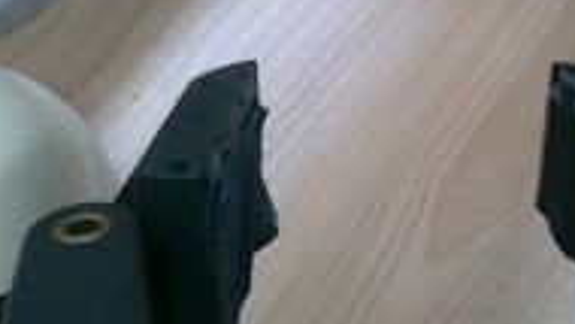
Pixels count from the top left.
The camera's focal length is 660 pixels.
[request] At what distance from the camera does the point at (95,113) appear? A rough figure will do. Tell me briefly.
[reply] 19cm, roughly.
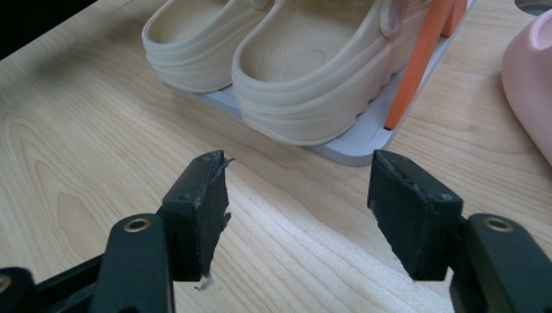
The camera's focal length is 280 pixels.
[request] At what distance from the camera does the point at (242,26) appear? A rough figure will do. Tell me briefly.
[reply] 23cm, roughly.
